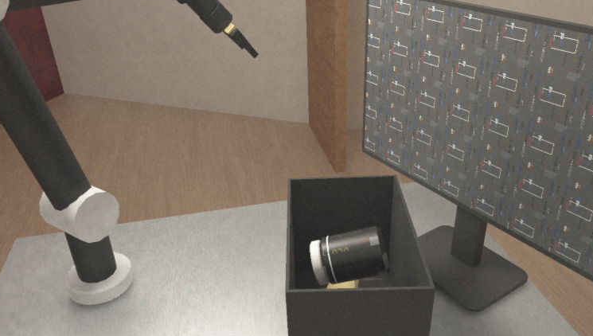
**Question:** What's the as-the-crow-flies distance from the jar at 349,256 to the monitor at 500,134? Reply in plain English.
**Answer:** About 13.2 in apart.

**Question:** Can you tell how far the monitor at 500,134 is from the camera? Reply in plain English.
**Answer:** It's 33.9 in away.

**Question:** For this image, determine the depth of the spot at 24,333. Reply in plain English.
**Answer:** Looks like 36.6 in.

**Question:** Pick the farther one: the spot at 383,335 or the spot at 370,166. Reply in plain English.
**Answer:** The spot at 370,166.

**Question:** What's the range from the camera to the spot at 323,290? Reply in plain English.
**Answer:** 27.1 in or so.

**Question:** Compute the depth of the jar at 349,256 in camera coordinates. Reply in plain English.
**Answer:** Roughly 30.2 in.

**Question:** How far is it from the spot at 370,166 over to the spot at 440,283? Reply in plain English.
**Answer:** Roughly 70.5 in.

**Question:** What is the true 3D distance from the spot at 236,246 to the spot at 323,290? Reply in plain English.
**Answer:** Around 18.7 in.

